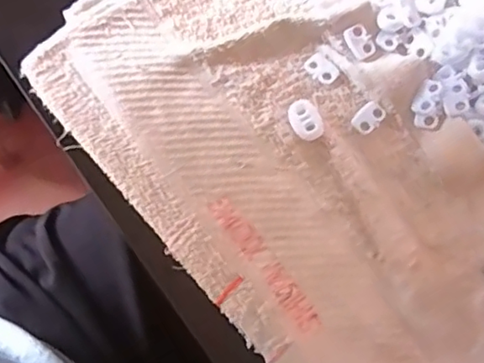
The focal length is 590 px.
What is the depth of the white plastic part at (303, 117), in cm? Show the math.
Edge pixels: (296, 100), (314, 140)
Real size ≈ 2.3 cm
Apparent size = √((314 - 296)² + (140 - 100)²) = 44 px
Distance from the camera = focal length × real size / apparent size = 590 × 2.3 / 44 = 30.8 cm
